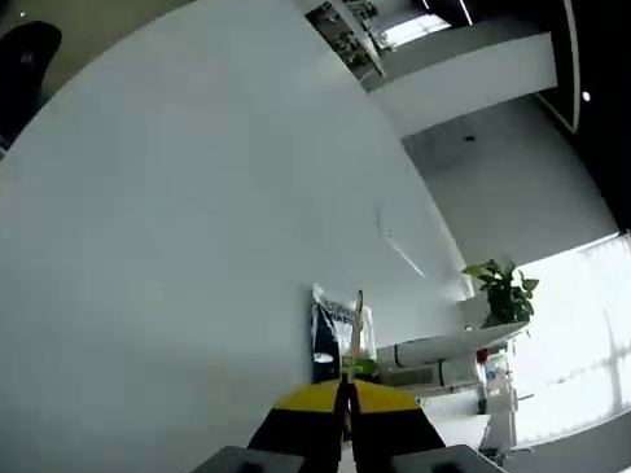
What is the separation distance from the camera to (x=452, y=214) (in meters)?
2.547

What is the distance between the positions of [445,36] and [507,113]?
1290 millimetres

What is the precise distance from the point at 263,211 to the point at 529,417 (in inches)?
102.94

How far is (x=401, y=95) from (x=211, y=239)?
2.570 meters

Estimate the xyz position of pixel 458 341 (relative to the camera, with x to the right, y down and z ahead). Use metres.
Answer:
(0.139, 0.103, 0.230)

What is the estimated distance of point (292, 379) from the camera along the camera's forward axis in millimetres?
177

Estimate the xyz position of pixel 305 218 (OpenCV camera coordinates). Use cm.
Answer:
(-1.0, -1.8, 26.6)

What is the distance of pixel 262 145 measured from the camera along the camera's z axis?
0.801 feet

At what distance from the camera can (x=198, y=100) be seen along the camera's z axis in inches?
7.46

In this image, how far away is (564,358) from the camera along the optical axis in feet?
4.581

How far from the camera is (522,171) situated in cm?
220.4

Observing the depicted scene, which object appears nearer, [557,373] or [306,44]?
[306,44]

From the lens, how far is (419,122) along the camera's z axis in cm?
243.5

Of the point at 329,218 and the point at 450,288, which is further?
the point at 450,288

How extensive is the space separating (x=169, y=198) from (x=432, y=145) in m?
3.386

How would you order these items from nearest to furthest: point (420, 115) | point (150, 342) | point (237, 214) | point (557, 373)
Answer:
1. point (150, 342)
2. point (237, 214)
3. point (557, 373)
4. point (420, 115)

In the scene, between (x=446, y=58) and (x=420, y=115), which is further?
(x=420, y=115)

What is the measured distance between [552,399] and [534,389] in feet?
0.715

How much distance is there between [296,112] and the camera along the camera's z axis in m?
0.325

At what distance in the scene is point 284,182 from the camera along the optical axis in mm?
255

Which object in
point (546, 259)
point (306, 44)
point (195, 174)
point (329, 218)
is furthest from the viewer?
point (546, 259)

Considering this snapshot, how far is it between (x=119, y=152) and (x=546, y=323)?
2691 millimetres

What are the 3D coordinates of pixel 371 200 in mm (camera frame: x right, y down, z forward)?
(91, -60, 444)
